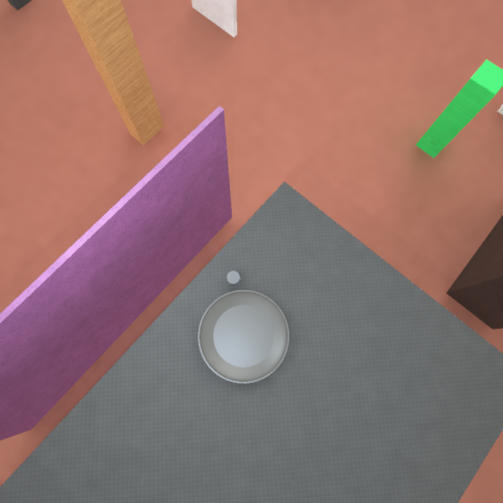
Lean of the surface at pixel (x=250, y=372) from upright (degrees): 65
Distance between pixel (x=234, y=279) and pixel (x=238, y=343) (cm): 19.1
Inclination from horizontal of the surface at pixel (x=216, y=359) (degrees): 25
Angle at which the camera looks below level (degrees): 74
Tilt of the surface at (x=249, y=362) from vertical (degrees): 88
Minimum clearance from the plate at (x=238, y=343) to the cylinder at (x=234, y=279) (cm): 2.1
